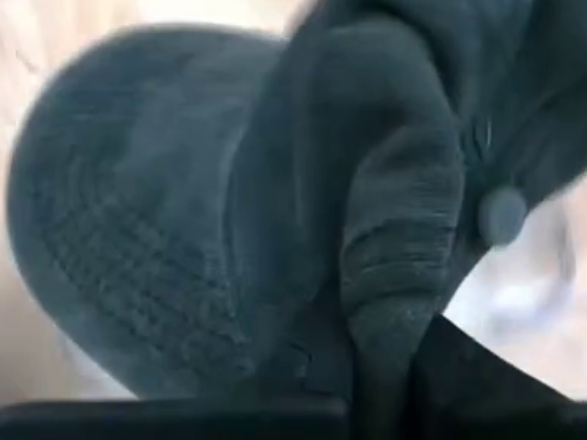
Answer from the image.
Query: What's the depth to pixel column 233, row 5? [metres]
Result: 0.230 m or so.
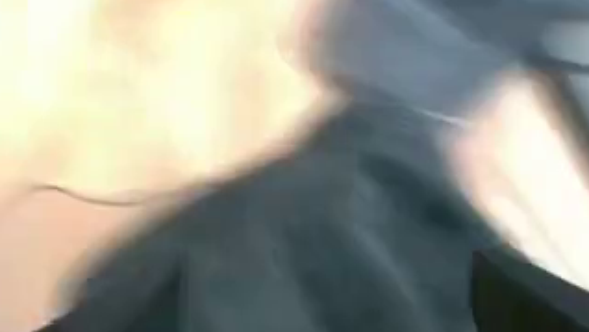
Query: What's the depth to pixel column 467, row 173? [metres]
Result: 0.473 m or so.
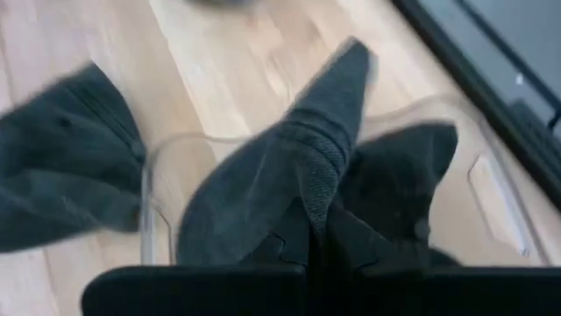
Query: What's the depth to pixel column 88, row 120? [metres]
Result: 0.293 m or so.
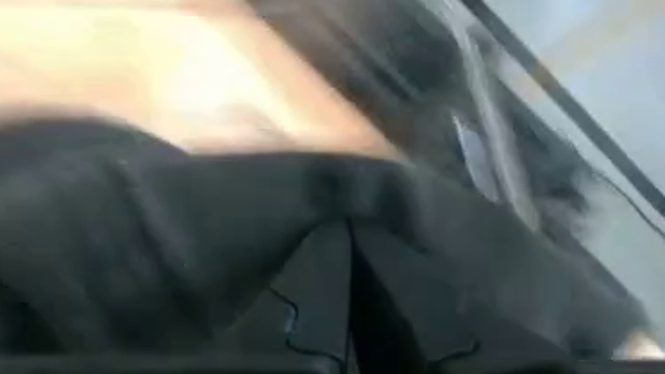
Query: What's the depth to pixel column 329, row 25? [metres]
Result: 0.273 m or so.
